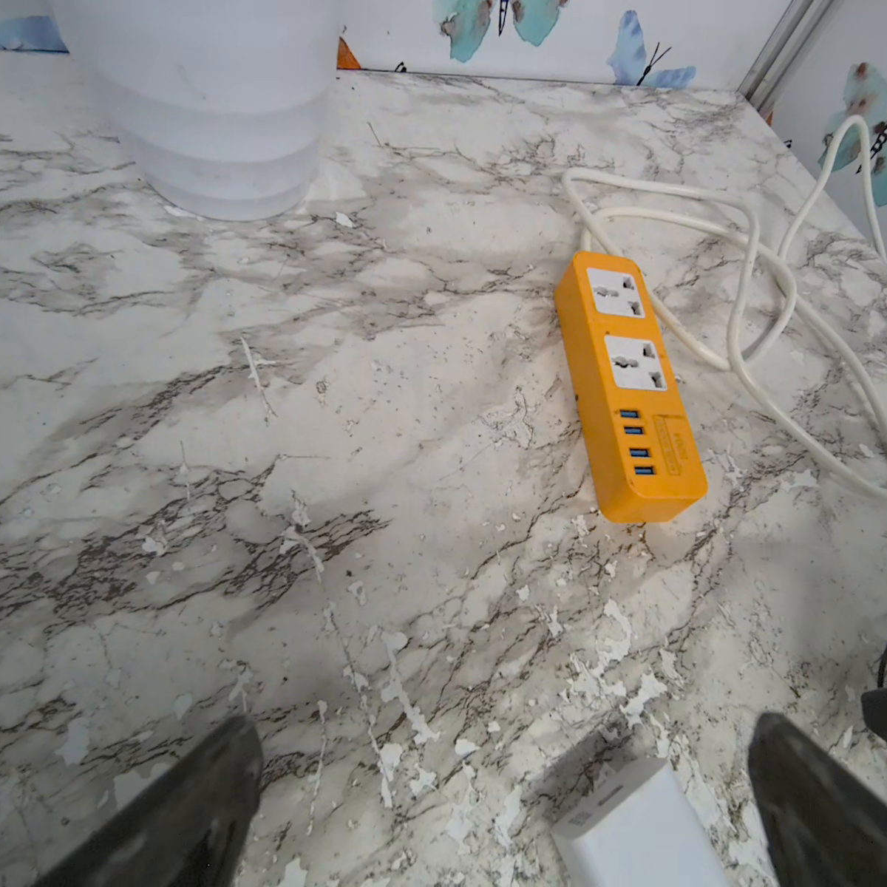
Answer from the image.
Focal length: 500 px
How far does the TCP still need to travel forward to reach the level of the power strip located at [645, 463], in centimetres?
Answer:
roughly 16.1 cm
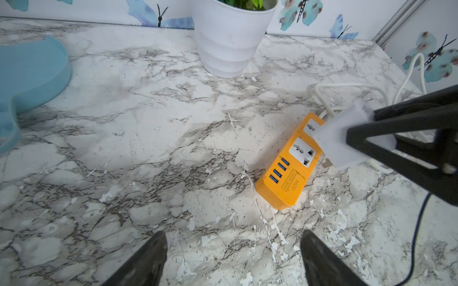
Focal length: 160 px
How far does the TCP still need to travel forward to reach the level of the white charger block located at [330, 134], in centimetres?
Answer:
roughly 8.6 cm
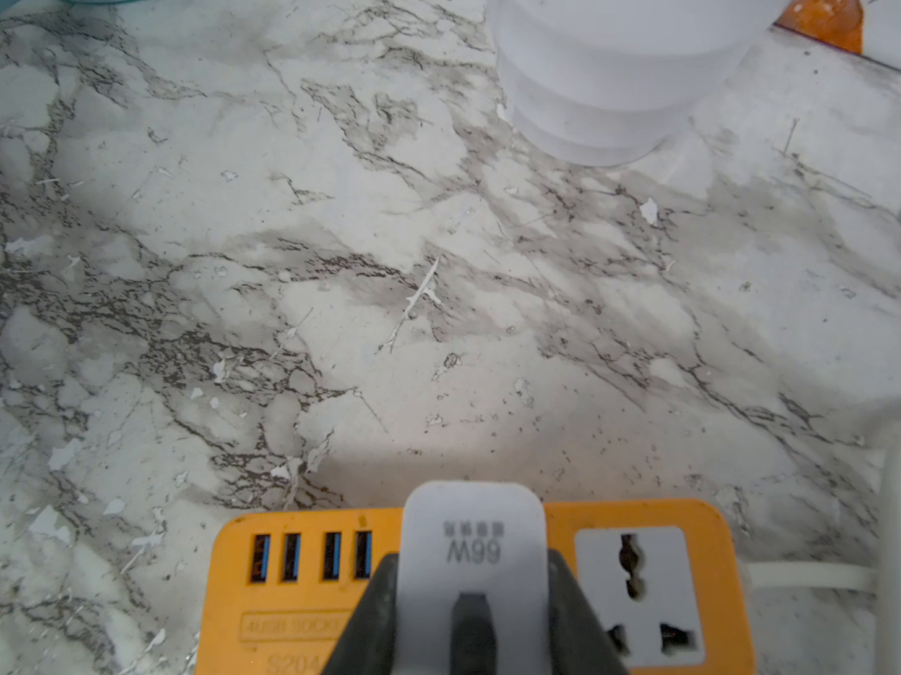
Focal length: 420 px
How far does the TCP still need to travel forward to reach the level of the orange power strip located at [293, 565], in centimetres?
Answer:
roughly 2.4 cm
